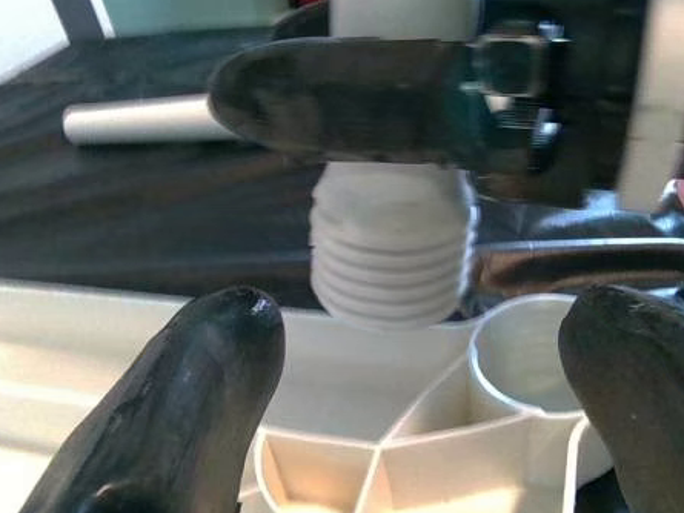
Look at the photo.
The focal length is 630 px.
nearer of the spot at (143, 154) and the round socket at (531, 349): round socket at (531, 349)
distant one of the spot at (92, 324), the spot at (146, 215): spot at (146, 215)
camera depth of the spot at (163, 160) (cm): 46.6
estimated 3D distance, the spot at (163, 160) to the round socket at (531, 349) (cm): 33.2
d(the spot at (146, 215), the spot at (643, 338)) (cm): 36.0
estimated 3D distance, the spot at (143, 154) to the spot at (92, 324) (cm): 23.4
